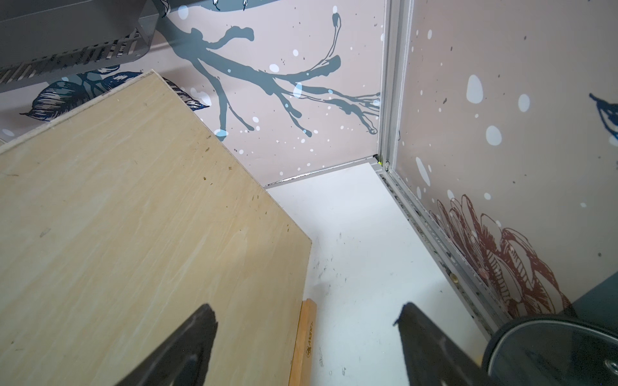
> Is the target, the plywood sheet near (142, 229), left or right of where the fingers are? Format: JSON
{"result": "left"}
> How much does the wrist need to advance for the fingertips to be even with the plywood sheet near (142, 229), in cm? A rough figure will do. Format: JSON
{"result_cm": 8}
